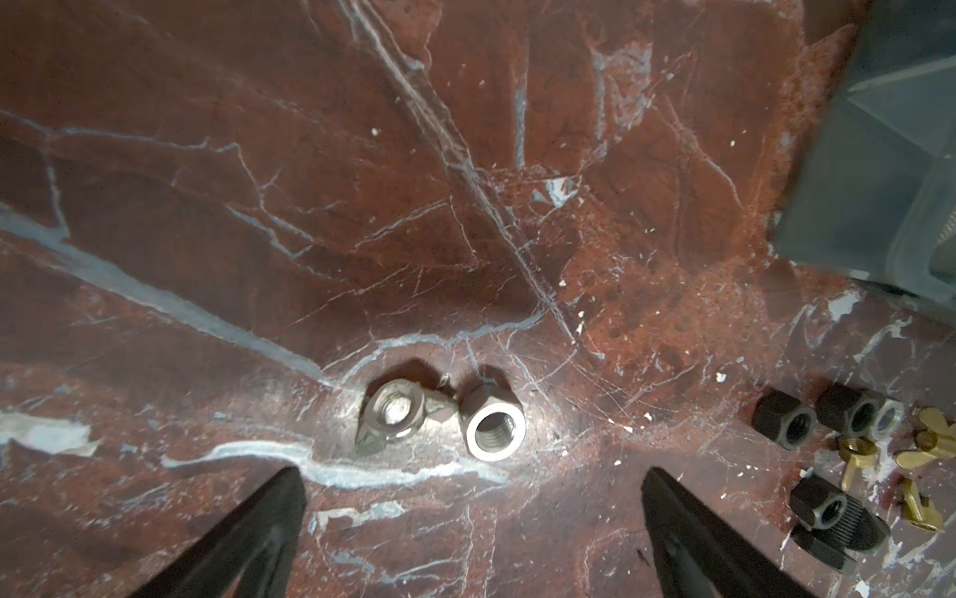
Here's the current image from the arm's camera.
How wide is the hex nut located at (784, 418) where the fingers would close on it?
2.9 centimetres
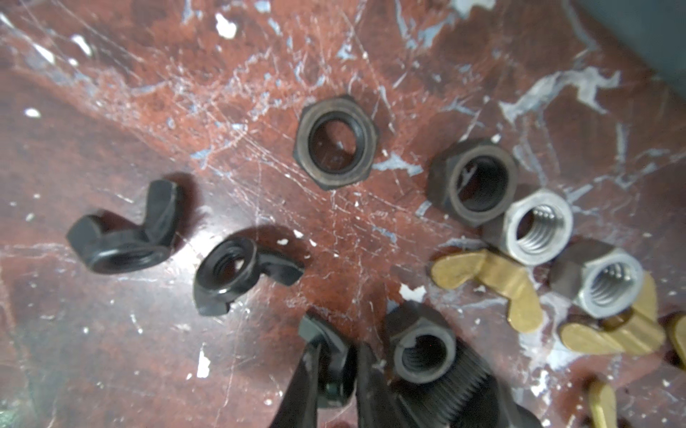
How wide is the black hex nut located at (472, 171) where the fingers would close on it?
2.7 centimetres
